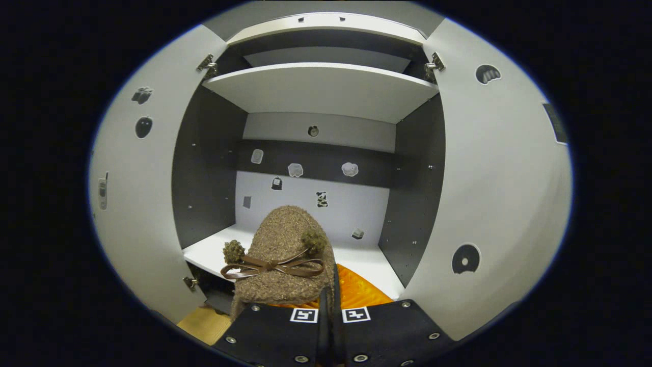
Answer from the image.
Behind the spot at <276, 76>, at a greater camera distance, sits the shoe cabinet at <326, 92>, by 7.1 cm.
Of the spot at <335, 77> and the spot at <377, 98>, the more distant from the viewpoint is the spot at <377, 98>.
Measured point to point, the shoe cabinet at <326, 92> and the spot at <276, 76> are 12.2 cm apart.
